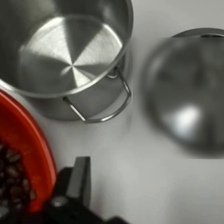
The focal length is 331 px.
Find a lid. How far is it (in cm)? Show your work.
Location: (212, 99)
Endpoints: (202, 37), (202, 152)
Span in the image = 152 - 37 = 115 px
Actual span ≈ 8.9 cm
Distance = focal length · actual span / span in the image = 331 · 8.9 / 115 = 25.6 cm
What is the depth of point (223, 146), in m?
0.234
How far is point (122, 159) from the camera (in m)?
0.241
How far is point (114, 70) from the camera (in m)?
0.192
